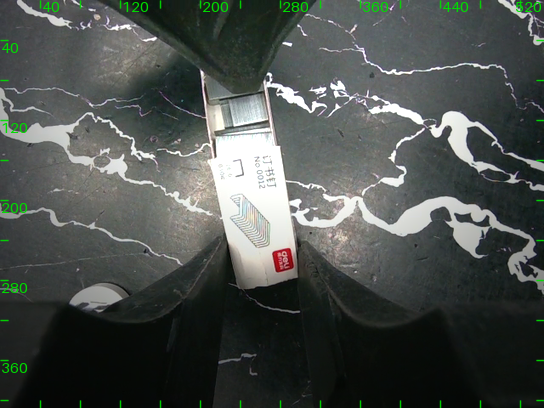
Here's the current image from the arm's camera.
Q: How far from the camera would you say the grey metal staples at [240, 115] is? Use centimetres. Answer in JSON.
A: {"estimate_cm": 14.4}
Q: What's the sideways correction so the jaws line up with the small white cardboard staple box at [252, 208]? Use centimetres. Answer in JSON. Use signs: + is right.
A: {"right_cm": -0.3}
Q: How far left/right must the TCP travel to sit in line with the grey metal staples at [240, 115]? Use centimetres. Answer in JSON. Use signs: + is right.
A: {"right_cm": -0.9}
